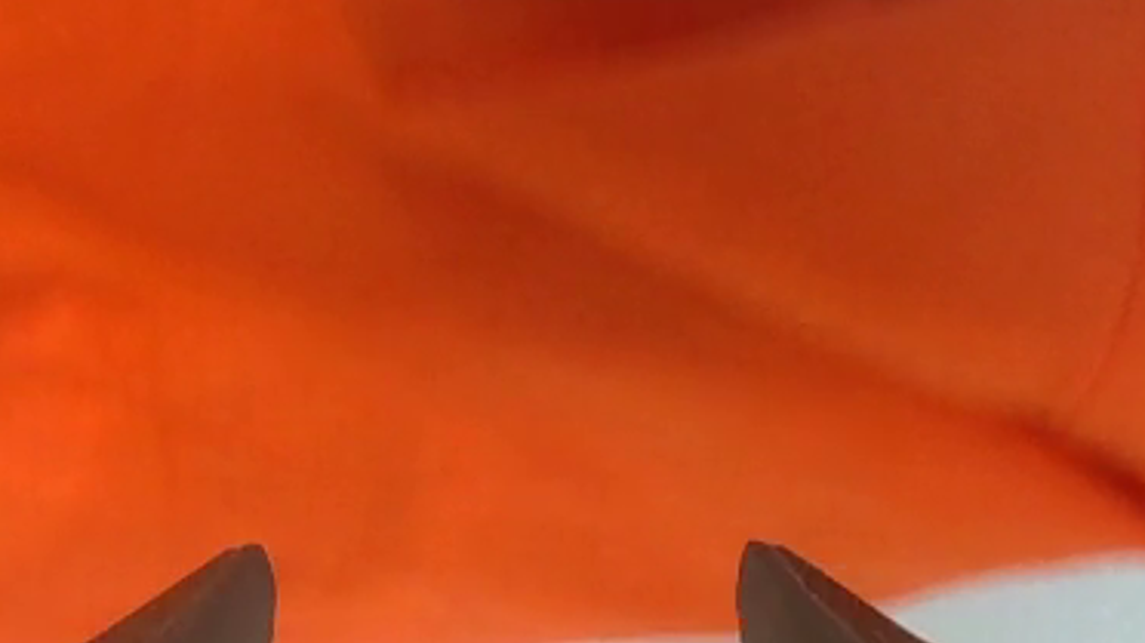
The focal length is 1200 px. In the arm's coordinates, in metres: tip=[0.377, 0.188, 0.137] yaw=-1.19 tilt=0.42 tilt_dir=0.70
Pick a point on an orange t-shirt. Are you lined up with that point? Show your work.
Orange t-shirt: at (32, 219)
Going straight down, the gripper lands at: (565, 320)
Gap right in the picture ≈ -0.118 m
Gap up in the picture ≈ 0.007 m
Picture right, in the arm's axes = (cos(yaw), sin(yaw)) = (cos(-1.19), sin(-1.19)) = (0.372, -0.928)
Picture up, in the arm's axes = (-sin(yaw), cos(yaw)) = (0.928, 0.372)
Move = gap right × picture right + gap up × picture up = -0.118 × (0.372, -0.928) + 0.007 × (0.928, 0.372) = (-0.037, 0.112) m
Target = tip + move = (0.377, 0.188) + (-0.037, 0.112) = (0.340, 0.300) m
Length of the move = √((-0.037)² + 0.112²) = 0.118 m
Lined up (within 0.02 m)? 0.118 ≥ 0.02, so no
